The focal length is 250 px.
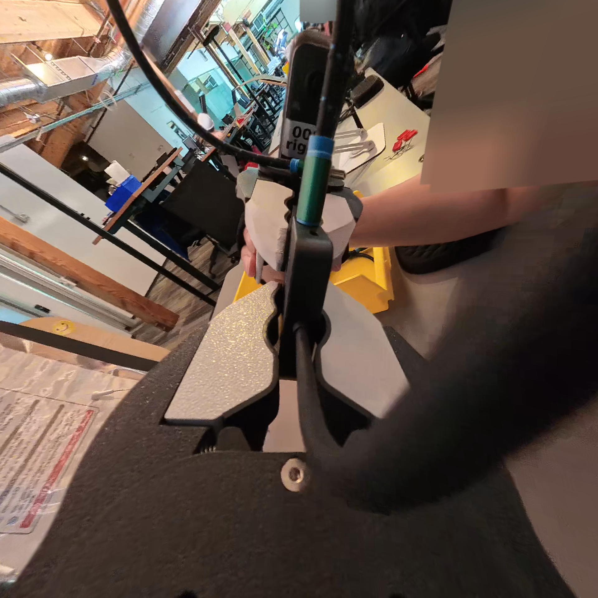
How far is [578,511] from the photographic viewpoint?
0.605 feet

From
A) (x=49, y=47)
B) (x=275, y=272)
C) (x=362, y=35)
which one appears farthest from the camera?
(x=49, y=47)

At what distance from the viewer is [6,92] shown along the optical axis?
2894mm

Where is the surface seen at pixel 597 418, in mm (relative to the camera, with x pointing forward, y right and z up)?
(203, 242, -97)

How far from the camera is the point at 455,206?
30.2 centimetres

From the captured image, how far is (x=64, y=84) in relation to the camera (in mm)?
3510

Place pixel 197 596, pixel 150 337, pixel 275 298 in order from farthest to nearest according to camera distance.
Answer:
pixel 150 337 → pixel 275 298 → pixel 197 596

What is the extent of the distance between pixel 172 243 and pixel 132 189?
83.5 centimetres

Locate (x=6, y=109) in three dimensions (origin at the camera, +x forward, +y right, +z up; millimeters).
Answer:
(3722, -4345, 2807)

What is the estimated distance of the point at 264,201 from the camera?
0.152 m

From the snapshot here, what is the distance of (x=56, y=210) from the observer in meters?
4.357

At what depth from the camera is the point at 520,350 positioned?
0.040m

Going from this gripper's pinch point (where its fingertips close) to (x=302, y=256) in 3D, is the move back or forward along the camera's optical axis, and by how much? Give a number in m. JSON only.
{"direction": "back", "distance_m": 0.062}

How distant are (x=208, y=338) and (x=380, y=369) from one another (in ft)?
0.190

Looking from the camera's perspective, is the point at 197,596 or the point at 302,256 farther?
the point at 302,256

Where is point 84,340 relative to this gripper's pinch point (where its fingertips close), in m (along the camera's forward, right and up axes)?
(0.236, -0.323, -0.072)

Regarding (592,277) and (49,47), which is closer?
(592,277)

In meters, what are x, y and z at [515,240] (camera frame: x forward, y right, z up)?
(0.321, 0.277, 0.074)

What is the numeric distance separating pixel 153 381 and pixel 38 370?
402mm

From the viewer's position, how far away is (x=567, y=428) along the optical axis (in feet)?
0.687

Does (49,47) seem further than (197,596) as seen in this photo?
Yes

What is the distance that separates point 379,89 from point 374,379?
1.429 m

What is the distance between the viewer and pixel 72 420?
32.1 cm

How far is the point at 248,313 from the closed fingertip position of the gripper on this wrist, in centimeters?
5.0

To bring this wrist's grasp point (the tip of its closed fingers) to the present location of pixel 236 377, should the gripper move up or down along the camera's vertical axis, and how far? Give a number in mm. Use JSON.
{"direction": "down", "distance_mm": 32}

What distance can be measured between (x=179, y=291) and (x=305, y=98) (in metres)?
4.084

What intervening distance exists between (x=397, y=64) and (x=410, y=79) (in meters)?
0.191
